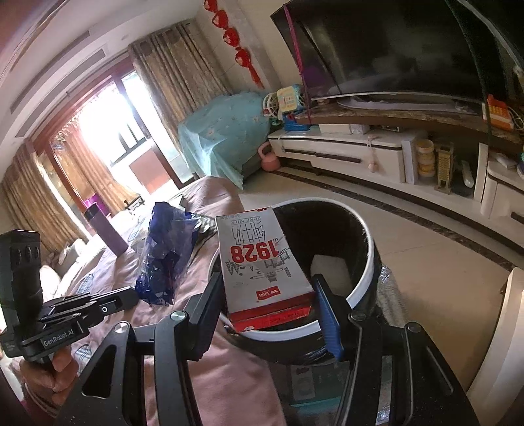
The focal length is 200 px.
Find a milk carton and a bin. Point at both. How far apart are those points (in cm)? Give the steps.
Milk carton: at (262, 262), depth ≈ 12.0 cm
Bin: at (360, 288), depth ≈ 15.4 cm
Offset across the image ≈ 9.0 cm
Depth offset = 15.4 - 12.0 = 3.4 cm
Straight-line distance = √(offset across the image² + depth offset²) = √(9.0² + 3.4²) = 9.6 cm
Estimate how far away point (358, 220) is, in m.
0.215
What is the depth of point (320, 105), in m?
1.149
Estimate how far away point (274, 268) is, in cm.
11.8
